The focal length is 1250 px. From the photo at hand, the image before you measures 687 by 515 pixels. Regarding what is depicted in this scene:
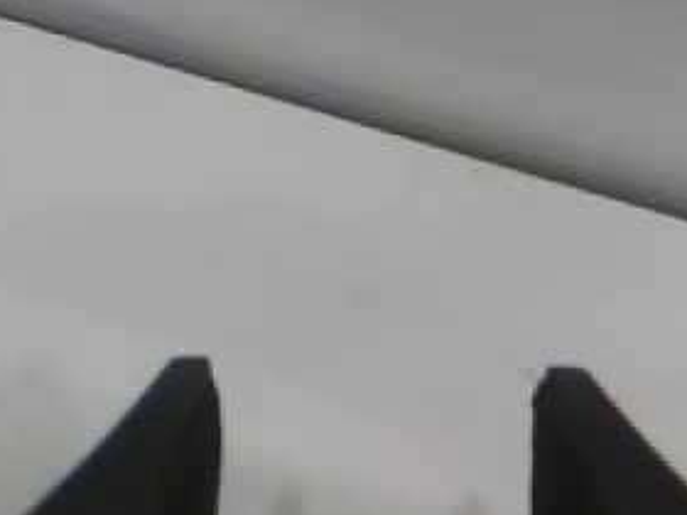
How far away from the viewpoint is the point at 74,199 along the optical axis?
321 millimetres

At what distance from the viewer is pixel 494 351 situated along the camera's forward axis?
11.74 inches

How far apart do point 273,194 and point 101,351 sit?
59mm

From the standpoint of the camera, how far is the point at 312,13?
0.342m

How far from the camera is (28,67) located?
1.153 feet

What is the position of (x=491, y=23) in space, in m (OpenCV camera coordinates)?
(0.038, -0.061, 0.321)

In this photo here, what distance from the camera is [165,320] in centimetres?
30.2

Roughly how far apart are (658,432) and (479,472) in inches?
1.67

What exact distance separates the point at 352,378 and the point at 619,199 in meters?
0.106

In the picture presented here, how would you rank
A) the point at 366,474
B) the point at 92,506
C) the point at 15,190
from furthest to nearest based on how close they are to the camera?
the point at 15,190 > the point at 366,474 > the point at 92,506

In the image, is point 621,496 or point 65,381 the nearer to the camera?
point 621,496

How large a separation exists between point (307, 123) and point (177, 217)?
48 mm

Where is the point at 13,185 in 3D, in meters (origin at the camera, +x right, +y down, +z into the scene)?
(-0.084, -0.019, 0.323)

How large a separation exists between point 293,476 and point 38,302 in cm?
7.5

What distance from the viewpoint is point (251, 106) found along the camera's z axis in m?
0.346

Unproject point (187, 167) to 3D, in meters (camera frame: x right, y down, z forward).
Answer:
(-0.041, -0.023, 0.328)

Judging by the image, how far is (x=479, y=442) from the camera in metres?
0.287

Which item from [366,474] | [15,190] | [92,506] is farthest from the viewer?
[15,190]

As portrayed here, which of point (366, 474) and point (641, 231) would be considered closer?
point (366, 474)

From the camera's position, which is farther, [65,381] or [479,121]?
[479,121]

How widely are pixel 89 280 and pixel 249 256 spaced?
1.51 inches

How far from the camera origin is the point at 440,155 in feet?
1.104

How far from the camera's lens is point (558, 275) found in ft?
1.023
